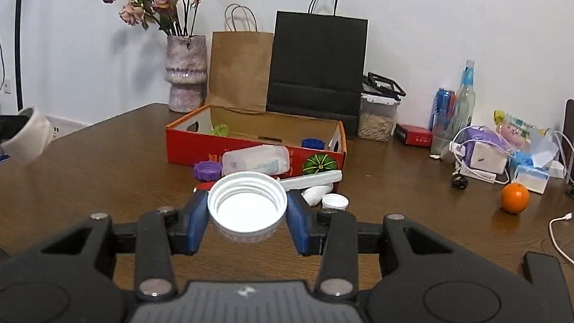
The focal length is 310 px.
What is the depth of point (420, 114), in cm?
83.7
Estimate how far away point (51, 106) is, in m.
1.31
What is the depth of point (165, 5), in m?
0.79
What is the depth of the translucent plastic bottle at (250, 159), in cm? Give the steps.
Physical size ≈ 10.3 cm
Edge pixels: (221, 159), (289, 160)
Apparent size = √((289 − 221)² + (160 − 159)²) = 68 px
Distance from the camera = focal length × physical size / apparent size = 310 × 10.3 / 68 = 47.0 cm
